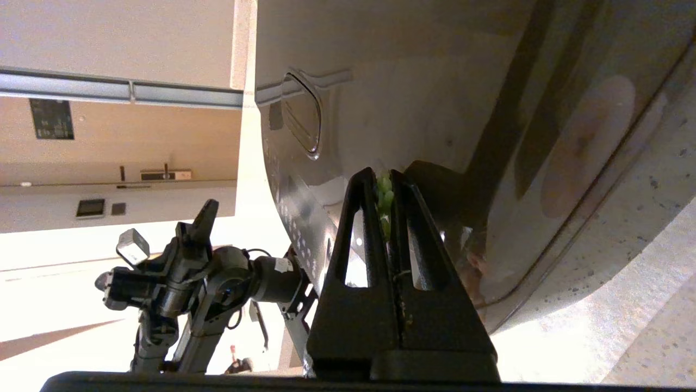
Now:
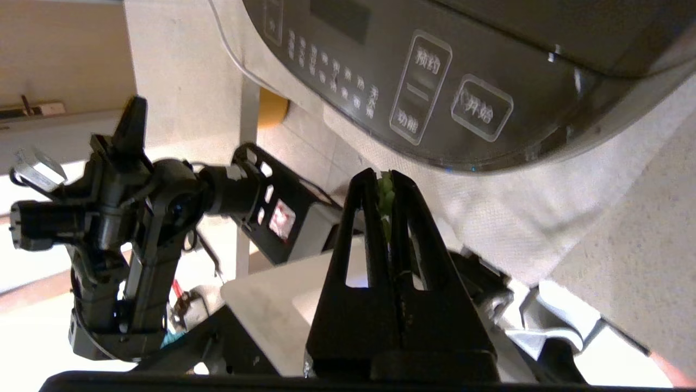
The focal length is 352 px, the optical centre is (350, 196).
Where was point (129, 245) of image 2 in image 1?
[186, 316]
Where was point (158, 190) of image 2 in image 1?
[214, 273]
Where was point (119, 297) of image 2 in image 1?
[168, 359]
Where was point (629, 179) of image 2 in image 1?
[609, 365]
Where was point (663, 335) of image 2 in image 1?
out of view
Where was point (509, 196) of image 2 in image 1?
[499, 349]
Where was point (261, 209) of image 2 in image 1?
[300, 302]
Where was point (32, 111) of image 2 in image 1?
[169, 176]
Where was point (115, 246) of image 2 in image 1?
[173, 315]
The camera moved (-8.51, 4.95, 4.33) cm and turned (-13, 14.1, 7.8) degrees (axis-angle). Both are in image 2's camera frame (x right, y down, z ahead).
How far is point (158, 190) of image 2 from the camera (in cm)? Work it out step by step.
In image 1: (214, 273)
Lens distortion: small
With the camera's turn undone = (214, 273) rotated by (13, -14.1, -7.8) degrees = (116, 222)
Parallax in x = 116 - 158 = -42 px
Pixels from centre = 116 - 350 = -234 px
Depth = (focal length × move right - pixels from centre × move ahead) / parallax = (352 × (-8.51) - (-234) × 4.33) / (-42) = (-2995.52 - (-1013.22)) / (-42) = -1982.3 / (-42) = 47.2 cm
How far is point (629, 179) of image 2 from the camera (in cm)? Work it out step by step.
In image 1: (609, 365)
Lens distortion: small
With the camera's turn undone = (609, 365) rotated by (13, -14.1, -7.8) degrees = (494, 236)
Parallax in x = 494 - 629 = -135 px
Pixels from centre = 494 - 350 = 144 px
Depth = (focal length × move right - pixels from centre × move ahead) / parallax = (352 × (-8.51) - 144 × 4.33) / (-135) = (-2995.52 - 623.52) / (-135) = -3619.04 / (-135) = 26.8 cm
